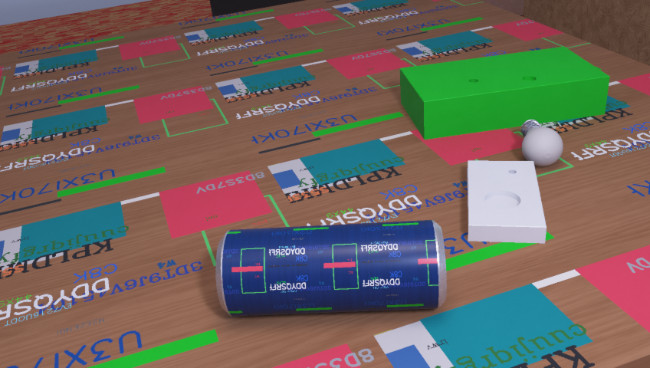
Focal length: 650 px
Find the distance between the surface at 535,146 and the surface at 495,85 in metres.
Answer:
0.099 m
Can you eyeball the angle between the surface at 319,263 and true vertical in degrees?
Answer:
44°
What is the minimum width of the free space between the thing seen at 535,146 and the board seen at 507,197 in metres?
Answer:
0.006 m
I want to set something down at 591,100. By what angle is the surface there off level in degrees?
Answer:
90°
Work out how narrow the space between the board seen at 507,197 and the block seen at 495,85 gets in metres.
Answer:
0.074 m
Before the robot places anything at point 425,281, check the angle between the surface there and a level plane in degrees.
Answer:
75°
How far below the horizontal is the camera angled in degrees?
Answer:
30°
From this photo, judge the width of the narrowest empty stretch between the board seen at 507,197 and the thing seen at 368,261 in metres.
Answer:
0.045 m
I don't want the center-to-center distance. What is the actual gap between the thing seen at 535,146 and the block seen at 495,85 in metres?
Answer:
0.036 m
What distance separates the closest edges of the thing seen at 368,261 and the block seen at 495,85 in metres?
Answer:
0.196 m
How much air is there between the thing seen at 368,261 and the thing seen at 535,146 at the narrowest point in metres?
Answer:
0.157 m
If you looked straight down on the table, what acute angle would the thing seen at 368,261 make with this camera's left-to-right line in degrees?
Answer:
3°
